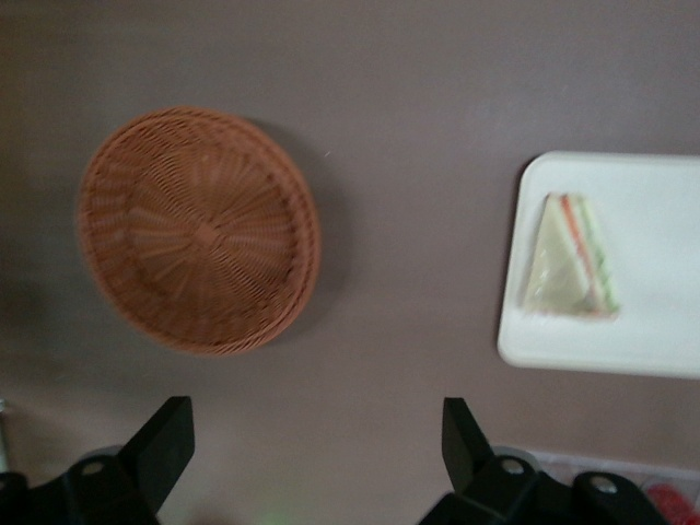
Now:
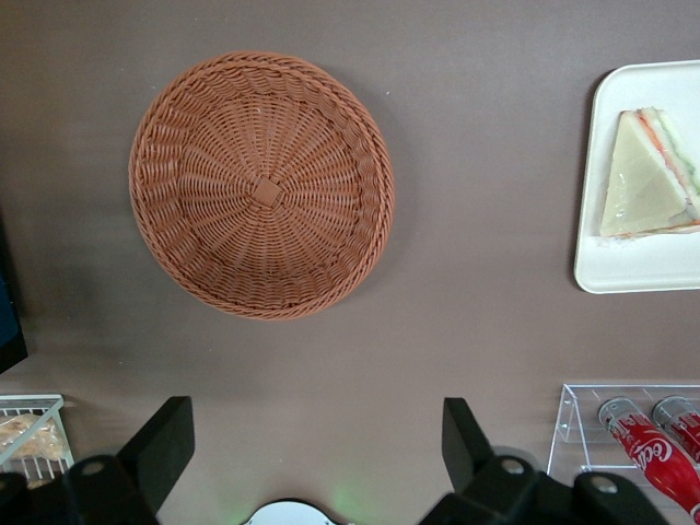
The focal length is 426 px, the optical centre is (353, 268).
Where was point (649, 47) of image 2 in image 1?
[575, 138]
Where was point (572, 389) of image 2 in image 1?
hidden
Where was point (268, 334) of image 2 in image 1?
[202, 365]
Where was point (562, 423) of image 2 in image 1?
hidden
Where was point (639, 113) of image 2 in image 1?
[563, 197]
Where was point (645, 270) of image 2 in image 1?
[569, 346]
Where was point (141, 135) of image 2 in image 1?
[90, 171]
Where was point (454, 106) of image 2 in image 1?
[389, 172]
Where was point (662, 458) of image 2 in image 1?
out of view
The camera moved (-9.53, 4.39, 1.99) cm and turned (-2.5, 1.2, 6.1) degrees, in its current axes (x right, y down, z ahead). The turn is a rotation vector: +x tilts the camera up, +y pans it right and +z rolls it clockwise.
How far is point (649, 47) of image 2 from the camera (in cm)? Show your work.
Same point in image 1: (575, 138)
Lens distortion: small
Without the rotation = (575, 138) rotated by (2.5, -1.2, -6.1) degrees = (551, 96)
Shift in x = 551 − 649 = -98 px
Pixels from centre = 551 − 353 = 198 px
Depth = (focal length × move right − pixels from centre × move ahead) / shift = (426 × (-9.53) − 198 × 1.99) / (-98) = (-4059.78 − 394.02) / (-98) = -4453.8 / (-98) = 45.4 cm
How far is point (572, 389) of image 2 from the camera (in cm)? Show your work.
Same point in image 1: hidden, so can't triangulate
Depth ≈ 59.7 cm
